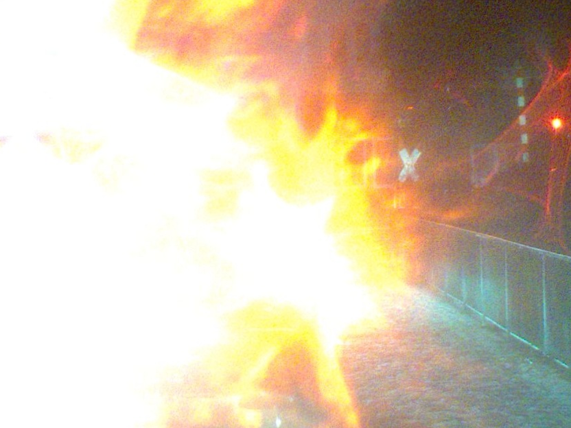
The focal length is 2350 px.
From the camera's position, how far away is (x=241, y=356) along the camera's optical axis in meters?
13.2

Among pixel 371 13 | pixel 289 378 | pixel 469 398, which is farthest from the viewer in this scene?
pixel 371 13

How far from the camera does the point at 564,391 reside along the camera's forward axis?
54.2ft

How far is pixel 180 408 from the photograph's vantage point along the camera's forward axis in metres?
13.2

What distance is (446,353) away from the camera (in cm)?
2089

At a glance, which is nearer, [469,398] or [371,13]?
[469,398]

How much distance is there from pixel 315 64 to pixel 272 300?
2351 inches

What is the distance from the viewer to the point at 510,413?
1512cm

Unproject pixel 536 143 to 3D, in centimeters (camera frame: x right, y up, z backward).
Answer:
(538, 150, -5065)

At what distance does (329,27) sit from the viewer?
239 ft

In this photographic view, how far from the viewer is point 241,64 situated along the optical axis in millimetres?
73286

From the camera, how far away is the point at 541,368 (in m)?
18.3

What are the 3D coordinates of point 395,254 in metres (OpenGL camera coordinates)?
(2.35, -0.85, -50.26)

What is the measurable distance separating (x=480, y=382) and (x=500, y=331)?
4.73 meters

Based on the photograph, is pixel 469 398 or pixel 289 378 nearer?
pixel 289 378

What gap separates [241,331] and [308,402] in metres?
0.56

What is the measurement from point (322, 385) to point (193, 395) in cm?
73

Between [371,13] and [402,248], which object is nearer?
[402,248]

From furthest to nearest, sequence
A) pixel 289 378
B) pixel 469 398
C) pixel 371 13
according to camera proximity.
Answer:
pixel 371 13 → pixel 469 398 → pixel 289 378

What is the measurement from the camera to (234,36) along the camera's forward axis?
73329 mm

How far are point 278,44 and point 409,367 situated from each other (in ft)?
179

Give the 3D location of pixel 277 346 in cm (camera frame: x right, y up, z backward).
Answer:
(-5, -74, -1332)

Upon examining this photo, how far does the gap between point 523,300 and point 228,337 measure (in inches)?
354
